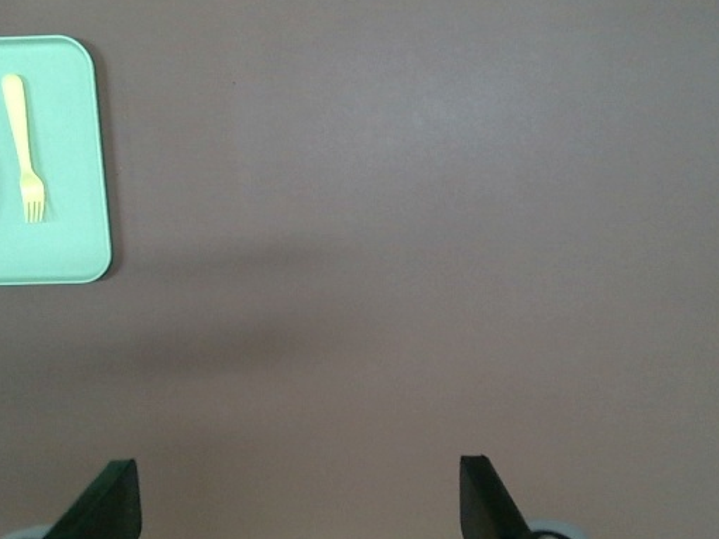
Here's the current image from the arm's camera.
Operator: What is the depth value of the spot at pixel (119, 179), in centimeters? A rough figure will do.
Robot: Estimated at 59 cm.
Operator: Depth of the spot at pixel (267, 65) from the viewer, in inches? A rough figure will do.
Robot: Estimated at 23 in.
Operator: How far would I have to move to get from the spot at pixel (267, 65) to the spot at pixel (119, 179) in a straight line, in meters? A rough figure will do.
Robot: I get 0.21 m.
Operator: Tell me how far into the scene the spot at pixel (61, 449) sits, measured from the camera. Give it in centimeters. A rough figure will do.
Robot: Roughly 64 cm.
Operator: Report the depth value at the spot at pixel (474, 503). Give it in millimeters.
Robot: It's 134 mm away.
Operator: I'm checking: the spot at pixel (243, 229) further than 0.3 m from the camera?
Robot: yep
